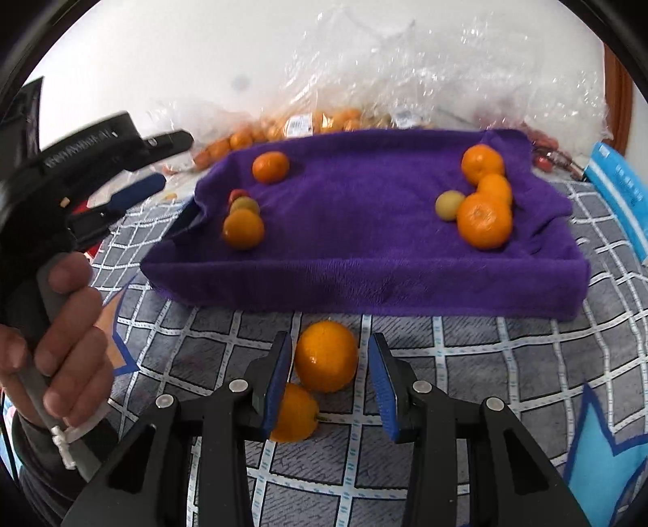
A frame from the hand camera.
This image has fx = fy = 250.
Roughly how much farther back than the spot at x=307, y=419 is the spot at x=352, y=326 in mm? A rough figure will do. -> roughly 46 millimeters
Which one is less deep in the scene, the spot at x=399, y=168 or the spot at x=314, y=423? -> the spot at x=314, y=423
What's the distance between the spot at x=307, y=419 and the spot at x=314, y=423 in mm? A rough figure will do. -> roughly 6 millimeters
Is it the case that the spot at x=395, y=370 is closer to the camera than the spot at x=183, y=324? -> yes
Say the depth of the spot at x=533, y=357. In mm, please. A rough figure will do. -> roughly 102 millimeters
